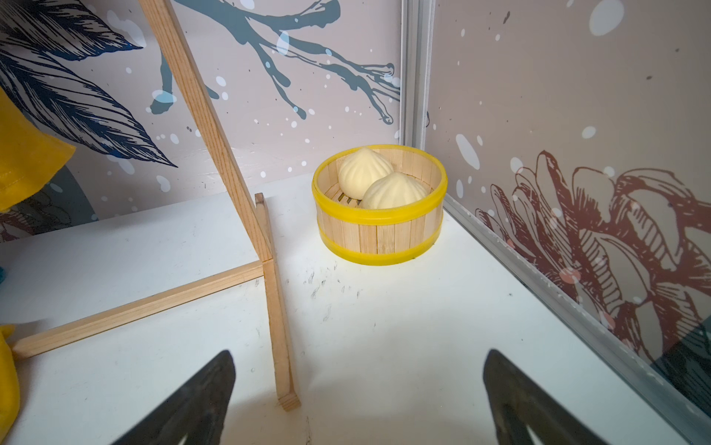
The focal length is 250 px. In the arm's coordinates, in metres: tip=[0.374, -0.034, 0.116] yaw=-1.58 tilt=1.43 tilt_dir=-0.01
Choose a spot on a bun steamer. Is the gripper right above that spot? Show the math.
Bun steamer: pixel (379, 204)
Going straight down, the gripper lands: below the image
Error right in the image ≈ 0.021 m
Error up in the image ≈ 0.175 m
Image right, in the arm's axes = (cos(yaw), sin(yaw)) = (cos(-1.58), sin(-1.58)) = (-0.009, -1.000)
Image up, in the arm's axes = (-sin(yaw), cos(yaw)) = (1.000, -0.009)
Move = error right * image right + error up * image up = 0.021 * (-0.009, -1.000) + 0.175 * (1.000, -0.009) = (0.175, -0.023) m
New position = tip + move = (0.374, -0.034) + (0.175, -0.023) = (0.549, -0.057) m
Length of the move = sqrt(0.175^2 + (-0.023)^2) = 0.177 m
Lined up (within 0.02 m)? 0.177 >= 0.02, so no
